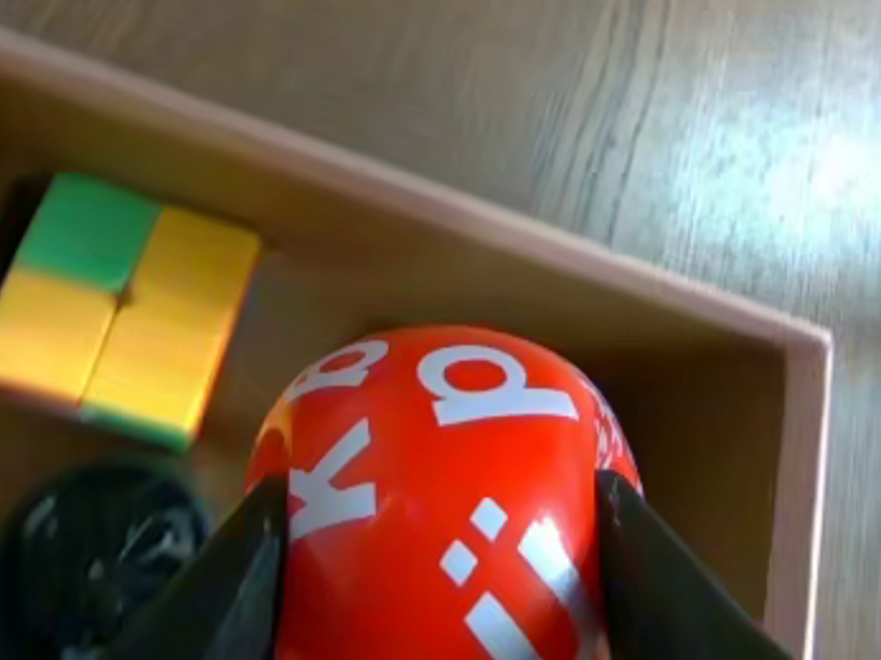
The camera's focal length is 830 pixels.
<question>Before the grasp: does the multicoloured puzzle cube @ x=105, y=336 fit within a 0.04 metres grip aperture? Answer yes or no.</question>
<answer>no</answer>
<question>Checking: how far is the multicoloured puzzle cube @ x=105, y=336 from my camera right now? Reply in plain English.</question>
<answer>The image puts the multicoloured puzzle cube @ x=105, y=336 at a depth of 0.186 metres.</answer>
